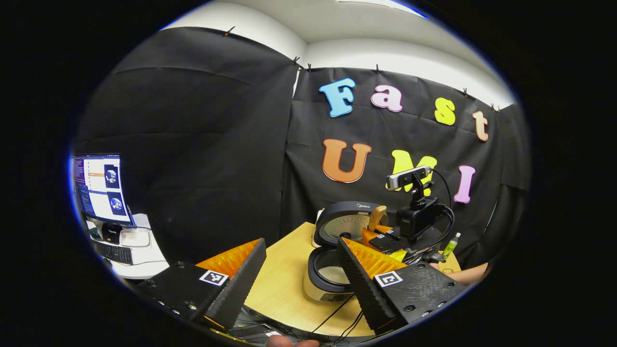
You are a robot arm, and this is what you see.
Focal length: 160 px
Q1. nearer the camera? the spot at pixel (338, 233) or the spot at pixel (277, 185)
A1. the spot at pixel (338, 233)

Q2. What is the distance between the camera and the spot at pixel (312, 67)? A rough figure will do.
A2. 38 in

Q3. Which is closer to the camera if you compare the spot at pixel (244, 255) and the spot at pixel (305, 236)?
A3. the spot at pixel (244, 255)

